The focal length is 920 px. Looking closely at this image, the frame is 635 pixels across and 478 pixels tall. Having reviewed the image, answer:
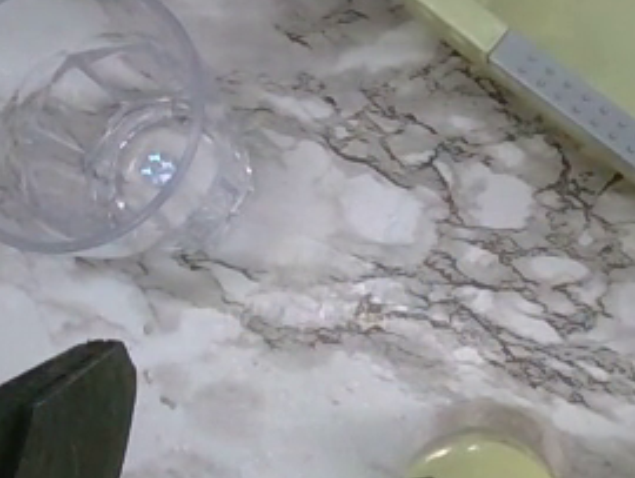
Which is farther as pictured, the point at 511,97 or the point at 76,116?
the point at 76,116

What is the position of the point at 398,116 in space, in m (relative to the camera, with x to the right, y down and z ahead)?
(0.031, -0.046, 0.351)

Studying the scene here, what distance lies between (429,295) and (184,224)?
9.2 centimetres

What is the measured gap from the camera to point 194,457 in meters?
0.346

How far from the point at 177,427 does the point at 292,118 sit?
124mm

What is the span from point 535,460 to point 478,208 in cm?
13.5

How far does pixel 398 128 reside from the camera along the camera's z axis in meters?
0.350

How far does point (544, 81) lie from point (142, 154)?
0.170m

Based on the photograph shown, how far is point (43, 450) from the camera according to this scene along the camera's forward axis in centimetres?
11.9

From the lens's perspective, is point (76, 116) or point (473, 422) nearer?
point (473, 422)

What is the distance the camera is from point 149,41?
0.363 meters

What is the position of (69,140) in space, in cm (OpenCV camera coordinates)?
(-9.3, -3.8, 36.5)

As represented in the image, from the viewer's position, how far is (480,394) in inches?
12.95

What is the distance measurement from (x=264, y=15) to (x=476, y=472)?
213mm

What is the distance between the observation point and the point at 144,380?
1.163ft

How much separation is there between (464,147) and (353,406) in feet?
0.343

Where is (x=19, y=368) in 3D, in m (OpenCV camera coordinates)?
(-0.112, 0.049, 0.365)

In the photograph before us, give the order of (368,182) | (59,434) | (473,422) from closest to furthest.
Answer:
(59,434), (473,422), (368,182)

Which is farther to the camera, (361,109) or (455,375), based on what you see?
(361,109)

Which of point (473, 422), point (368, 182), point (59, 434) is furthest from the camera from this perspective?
point (368, 182)

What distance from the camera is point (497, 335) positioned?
1.086ft

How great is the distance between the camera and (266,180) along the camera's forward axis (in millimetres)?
357

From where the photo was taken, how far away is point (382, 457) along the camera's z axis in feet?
1.091
